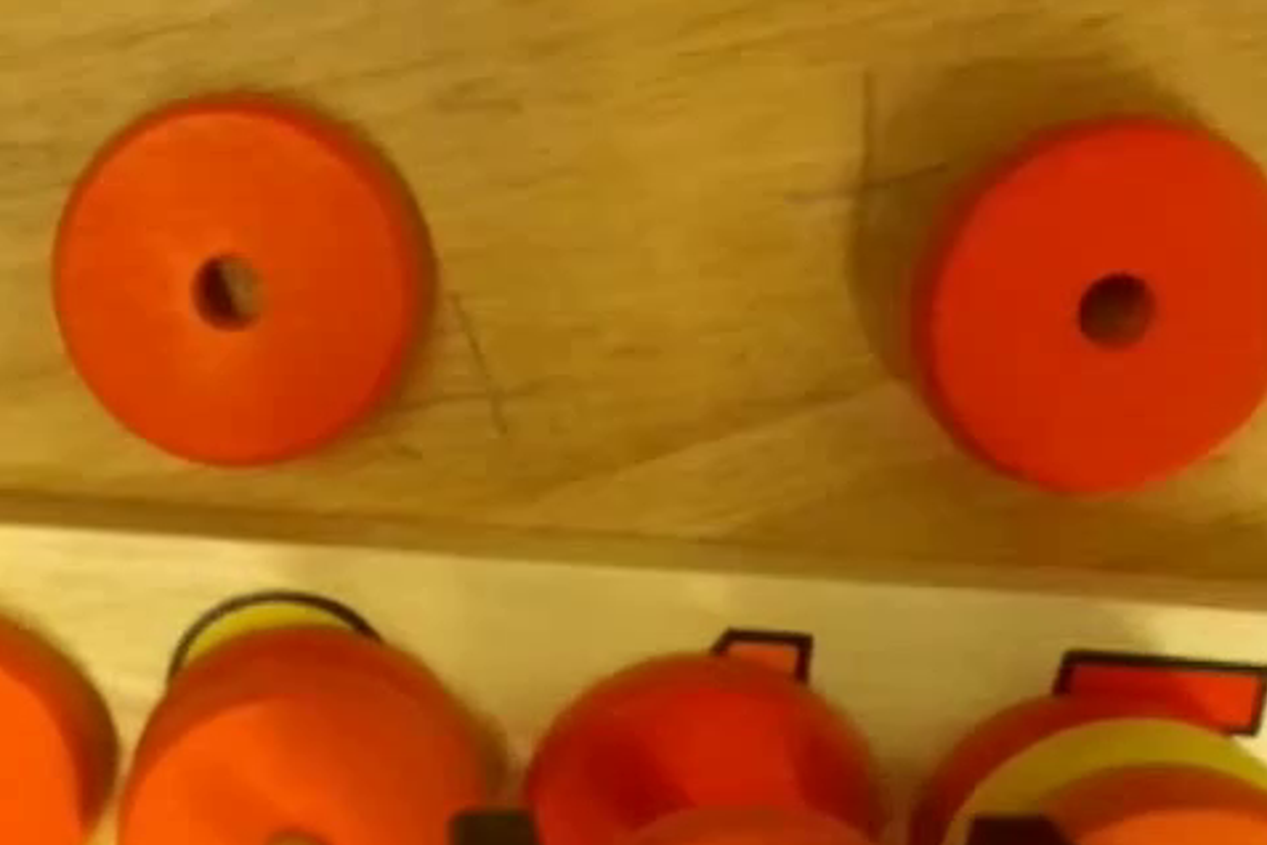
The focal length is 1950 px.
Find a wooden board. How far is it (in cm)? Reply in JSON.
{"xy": [925, 641], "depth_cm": 20.2}
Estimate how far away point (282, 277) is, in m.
0.193
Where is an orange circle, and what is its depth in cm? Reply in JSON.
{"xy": [229, 184], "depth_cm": 19.0}
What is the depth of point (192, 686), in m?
0.199
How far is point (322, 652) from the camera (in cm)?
19.7
